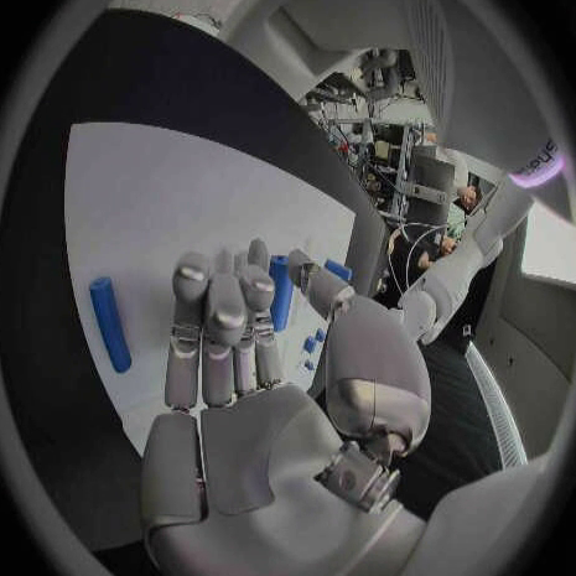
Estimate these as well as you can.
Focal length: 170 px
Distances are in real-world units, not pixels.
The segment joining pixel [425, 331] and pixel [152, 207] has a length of 46.7 centimeters.
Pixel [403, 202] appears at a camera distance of 105.8 centimeters.
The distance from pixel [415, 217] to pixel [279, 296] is 132.0 centimeters.
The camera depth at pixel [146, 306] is 9.1 centimeters.
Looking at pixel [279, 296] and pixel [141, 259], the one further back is pixel [279, 296].
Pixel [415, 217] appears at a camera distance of 98.1 centimeters.
